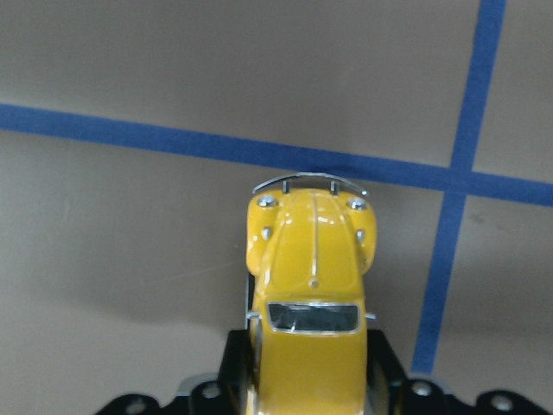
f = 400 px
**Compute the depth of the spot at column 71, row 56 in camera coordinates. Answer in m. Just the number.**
0.154

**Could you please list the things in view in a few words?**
Yellow toy car, blue lines, greyish surface, black gripper

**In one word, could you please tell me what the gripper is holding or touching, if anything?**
Car

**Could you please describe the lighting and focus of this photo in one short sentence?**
The lighting is dim and the image is slightly soft.

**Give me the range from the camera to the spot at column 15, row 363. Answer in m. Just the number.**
0.168

